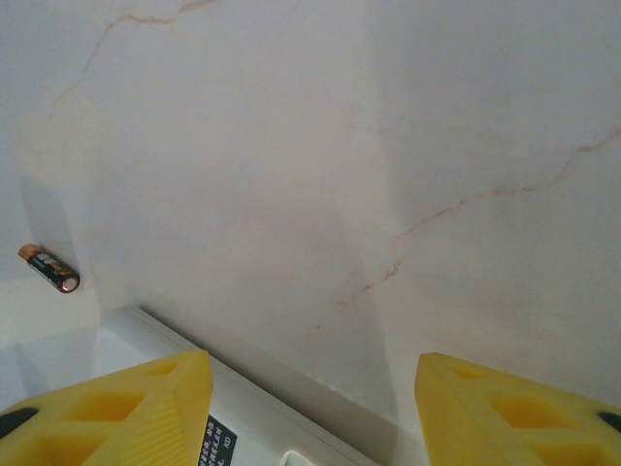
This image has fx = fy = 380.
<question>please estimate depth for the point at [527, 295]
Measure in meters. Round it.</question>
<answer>0.09 m</answer>
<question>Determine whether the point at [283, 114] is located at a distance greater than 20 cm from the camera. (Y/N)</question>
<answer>N</answer>
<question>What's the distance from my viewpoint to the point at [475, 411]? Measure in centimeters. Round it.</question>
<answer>6 cm</answer>
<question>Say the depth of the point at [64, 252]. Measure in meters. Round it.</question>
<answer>0.19 m</answer>
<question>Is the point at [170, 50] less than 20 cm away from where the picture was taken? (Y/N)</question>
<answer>Y</answer>
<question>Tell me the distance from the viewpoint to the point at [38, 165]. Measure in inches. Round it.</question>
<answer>8 in</answer>
